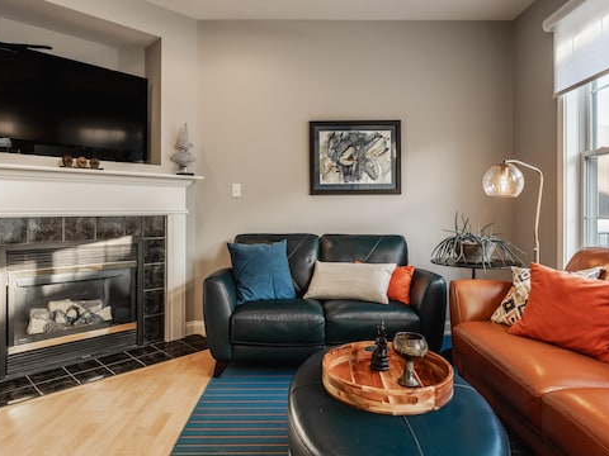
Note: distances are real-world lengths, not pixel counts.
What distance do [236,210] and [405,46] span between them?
2.05 metres

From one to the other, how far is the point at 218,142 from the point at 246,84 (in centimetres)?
56

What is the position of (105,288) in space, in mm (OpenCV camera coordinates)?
(-1516, 460, 2902)

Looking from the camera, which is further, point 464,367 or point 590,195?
point 590,195

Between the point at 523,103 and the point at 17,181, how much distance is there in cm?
374

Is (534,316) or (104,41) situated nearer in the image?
(534,316)

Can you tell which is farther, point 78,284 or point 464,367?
point 78,284

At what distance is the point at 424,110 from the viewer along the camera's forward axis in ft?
10.8

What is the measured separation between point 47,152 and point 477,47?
3.51m

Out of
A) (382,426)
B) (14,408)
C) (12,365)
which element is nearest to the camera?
(382,426)

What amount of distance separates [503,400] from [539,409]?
11.1 inches

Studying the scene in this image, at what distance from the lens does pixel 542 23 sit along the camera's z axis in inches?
109

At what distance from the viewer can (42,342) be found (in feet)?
8.38

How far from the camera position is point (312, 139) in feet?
10.7

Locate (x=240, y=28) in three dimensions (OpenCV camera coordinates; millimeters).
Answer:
(-552, -1723, 3265)

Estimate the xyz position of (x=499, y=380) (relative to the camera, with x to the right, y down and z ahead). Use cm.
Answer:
(83, 65, 161)

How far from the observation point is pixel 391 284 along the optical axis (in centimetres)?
271

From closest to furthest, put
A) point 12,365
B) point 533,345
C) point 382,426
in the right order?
point 382,426 → point 533,345 → point 12,365

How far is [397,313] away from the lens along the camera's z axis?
2.41 meters

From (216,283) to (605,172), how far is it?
8.40 ft

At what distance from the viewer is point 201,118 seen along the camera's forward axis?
3292mm

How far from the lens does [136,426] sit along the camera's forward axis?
1873 millimetres

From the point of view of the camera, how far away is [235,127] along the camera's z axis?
10.8 feet
